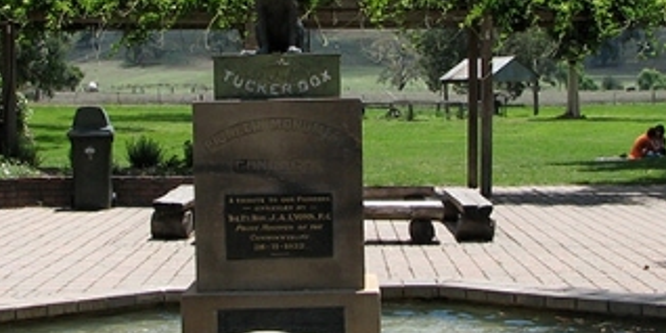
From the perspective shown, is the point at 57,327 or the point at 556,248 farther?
the point at 556,248

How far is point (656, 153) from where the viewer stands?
26626mm

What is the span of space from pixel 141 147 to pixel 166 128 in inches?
836

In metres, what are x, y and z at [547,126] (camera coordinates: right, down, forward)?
(6.60, -1.22, 42.90)

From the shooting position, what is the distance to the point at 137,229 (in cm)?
1486

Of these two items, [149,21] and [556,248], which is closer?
[556,248]

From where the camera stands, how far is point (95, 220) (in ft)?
52.5

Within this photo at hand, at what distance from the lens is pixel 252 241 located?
271 inches

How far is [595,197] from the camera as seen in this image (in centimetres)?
1859

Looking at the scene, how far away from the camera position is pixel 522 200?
60.2 ft

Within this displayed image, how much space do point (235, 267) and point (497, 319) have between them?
2.55 meters

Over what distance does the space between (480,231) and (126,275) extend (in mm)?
3969

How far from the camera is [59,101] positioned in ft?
241

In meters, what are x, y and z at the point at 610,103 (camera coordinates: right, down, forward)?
(13.74, -3.10, 69.32)

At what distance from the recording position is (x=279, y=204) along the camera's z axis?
684cm

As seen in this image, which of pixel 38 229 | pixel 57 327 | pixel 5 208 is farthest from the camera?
pixel 5 208

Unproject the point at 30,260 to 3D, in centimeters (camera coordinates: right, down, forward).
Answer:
(-265, 82, 1192)

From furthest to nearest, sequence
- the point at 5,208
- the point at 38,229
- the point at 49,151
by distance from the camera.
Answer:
the point at 49,151 > the point at 5,208 > the point at 38,229

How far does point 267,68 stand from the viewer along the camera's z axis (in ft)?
22.4

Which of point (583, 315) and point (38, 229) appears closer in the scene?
point (583, 315)

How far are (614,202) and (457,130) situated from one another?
21.9 meters

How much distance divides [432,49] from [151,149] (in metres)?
48.7

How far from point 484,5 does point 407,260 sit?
21.7 ft
